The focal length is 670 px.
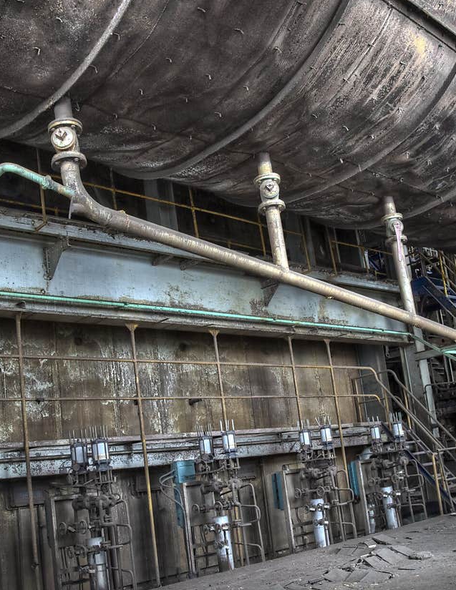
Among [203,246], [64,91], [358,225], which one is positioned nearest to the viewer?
[64,91]

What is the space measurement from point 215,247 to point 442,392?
9.03 metres

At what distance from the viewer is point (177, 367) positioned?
10.4 m

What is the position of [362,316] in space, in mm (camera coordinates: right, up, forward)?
(2514, -403, 12520)

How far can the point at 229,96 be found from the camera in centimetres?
636

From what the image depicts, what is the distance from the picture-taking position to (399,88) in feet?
23.7

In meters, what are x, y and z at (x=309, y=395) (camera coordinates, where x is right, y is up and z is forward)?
(1.46, -1.81, 11.94)

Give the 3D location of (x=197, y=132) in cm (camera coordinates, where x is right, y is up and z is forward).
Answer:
(-31, 164, 673)

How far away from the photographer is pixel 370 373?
13.2 metres

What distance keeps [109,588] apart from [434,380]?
8884mm

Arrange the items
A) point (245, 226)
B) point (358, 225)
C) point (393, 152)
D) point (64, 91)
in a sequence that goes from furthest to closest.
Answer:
point (245, 226)
point (358, 225)
point (393, 152)
point (64, 91)

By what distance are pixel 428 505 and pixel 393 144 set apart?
322 inches

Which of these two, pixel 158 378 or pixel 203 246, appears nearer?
pixel 203 246

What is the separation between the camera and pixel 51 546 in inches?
300

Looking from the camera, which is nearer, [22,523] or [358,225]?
[22,523]

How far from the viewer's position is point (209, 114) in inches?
256

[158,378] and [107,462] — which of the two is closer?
[107,462]

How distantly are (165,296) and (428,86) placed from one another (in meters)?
4.44

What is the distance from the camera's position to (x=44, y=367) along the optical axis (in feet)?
28.9

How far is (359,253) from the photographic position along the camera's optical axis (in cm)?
1346

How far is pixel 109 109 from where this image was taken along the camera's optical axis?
609 centimetres

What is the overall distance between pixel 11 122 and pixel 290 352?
6.40 m

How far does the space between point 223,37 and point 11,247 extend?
12.9ft
